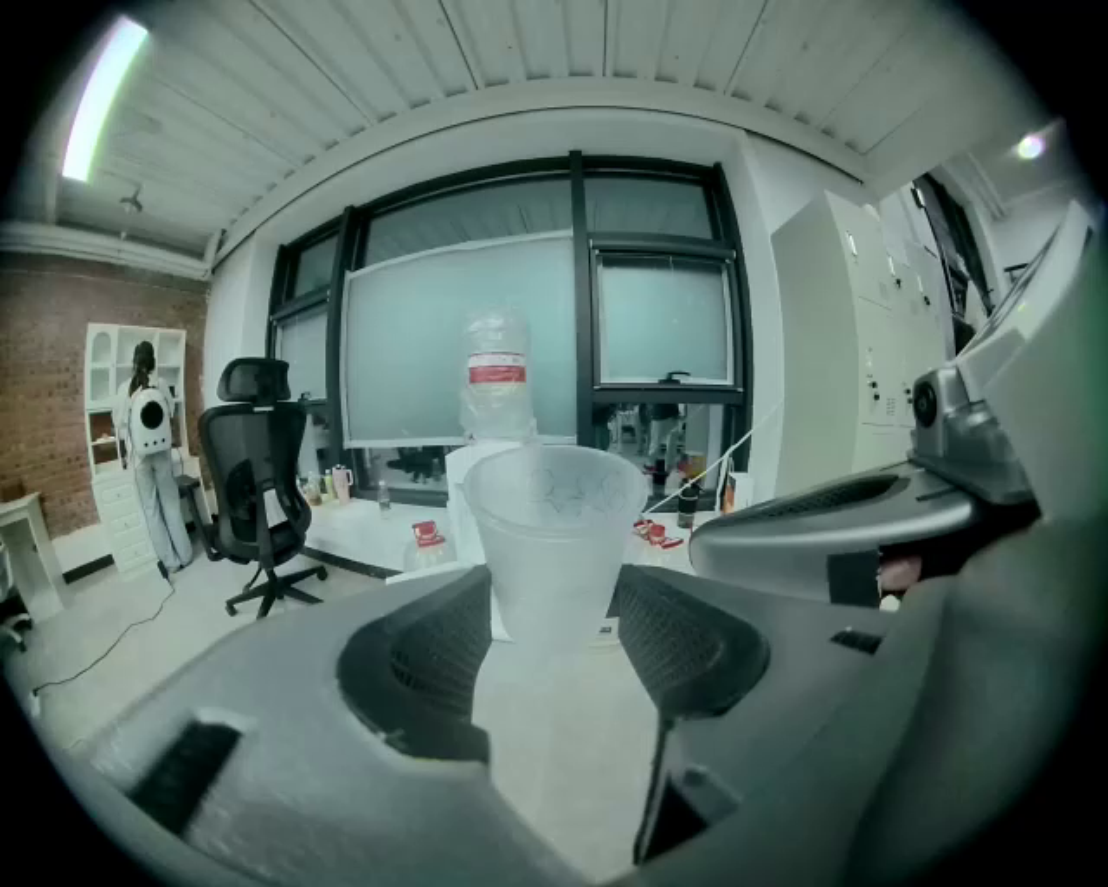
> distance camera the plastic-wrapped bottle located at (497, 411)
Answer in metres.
About 0.86 m from the camera.
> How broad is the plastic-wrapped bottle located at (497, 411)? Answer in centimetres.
Approximately 20 cm.
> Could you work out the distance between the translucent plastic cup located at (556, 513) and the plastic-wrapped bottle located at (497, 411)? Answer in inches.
approx 31 in
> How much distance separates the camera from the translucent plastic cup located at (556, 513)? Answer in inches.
Its depth is about 5 in.
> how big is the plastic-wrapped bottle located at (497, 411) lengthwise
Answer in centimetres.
43 cm.
